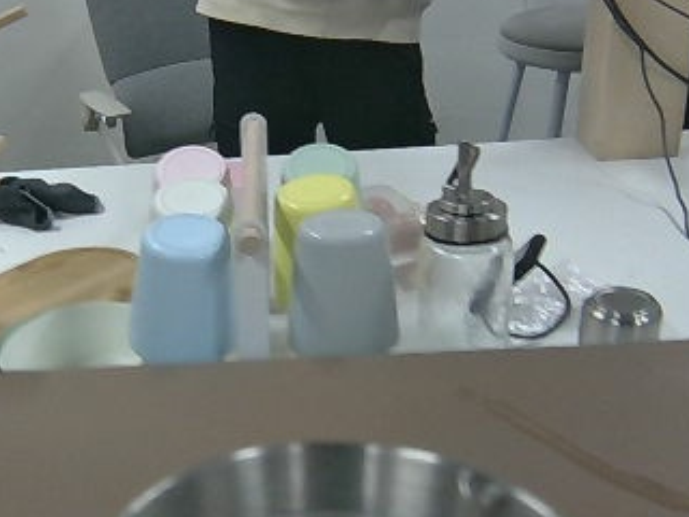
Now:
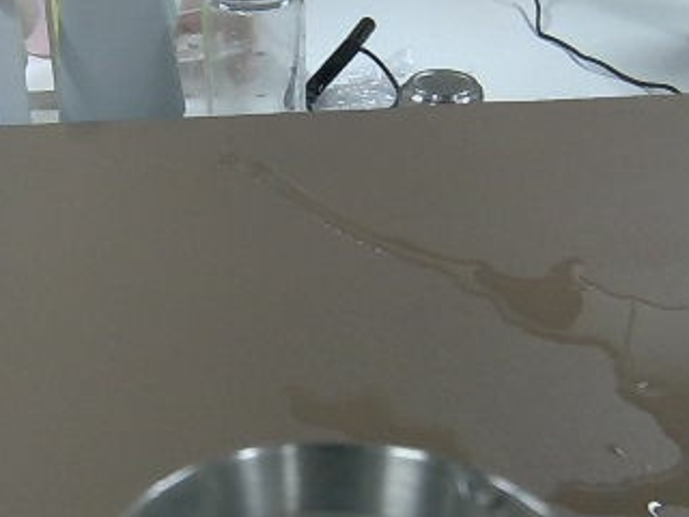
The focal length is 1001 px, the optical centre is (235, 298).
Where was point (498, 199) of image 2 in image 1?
out of view
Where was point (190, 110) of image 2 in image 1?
[402, 336]
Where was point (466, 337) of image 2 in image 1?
out of view
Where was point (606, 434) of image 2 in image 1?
out of view
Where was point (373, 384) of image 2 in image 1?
out of view
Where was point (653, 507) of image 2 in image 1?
out of view
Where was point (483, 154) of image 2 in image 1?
out of view
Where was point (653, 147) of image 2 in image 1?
out of view
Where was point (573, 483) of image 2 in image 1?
out of view
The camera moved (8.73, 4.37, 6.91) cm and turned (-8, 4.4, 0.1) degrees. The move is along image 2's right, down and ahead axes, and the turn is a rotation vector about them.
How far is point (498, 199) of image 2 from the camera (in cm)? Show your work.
Same point in image 1: out of view, so can't triangulate
Depth by eye ≈ 44.4 cm
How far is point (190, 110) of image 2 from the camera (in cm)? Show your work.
Same point in image 1: (402, 336)
Lens distortion: small
Without the rotation = (402, 336) rotated by (8, -4.4, -0.1) degrees = (324, 196)
Parallax in x = 324 - 190 = 134 px
Pixels from centre = 324 - 235 = 89 px
Depth = (focal length * move right - pixels from centre * move ahead) / parallax = (1001 * 8.73 - 89 * 6.91) / 134 = (8738.73 - 614.99) / 134 = 8123.74 / 134 = 60.6 cm
